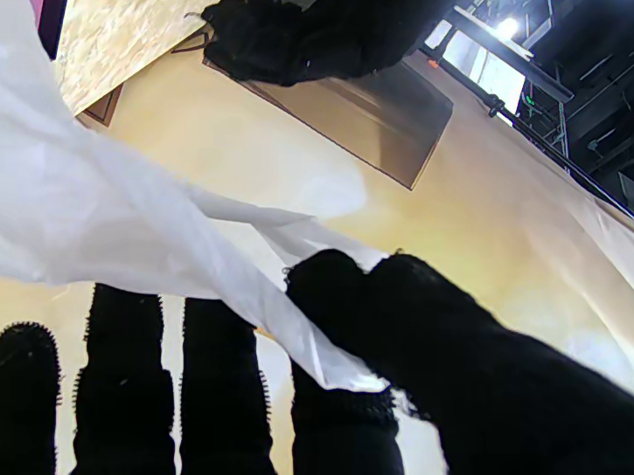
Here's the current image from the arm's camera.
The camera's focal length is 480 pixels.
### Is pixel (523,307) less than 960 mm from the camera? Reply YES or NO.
YES

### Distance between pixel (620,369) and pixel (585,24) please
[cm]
324.2 cm

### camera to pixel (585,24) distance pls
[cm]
328.7 cm

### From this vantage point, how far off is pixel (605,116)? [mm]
2889 mm

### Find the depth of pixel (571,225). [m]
0.833 m

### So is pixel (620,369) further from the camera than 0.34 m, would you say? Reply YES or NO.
YES

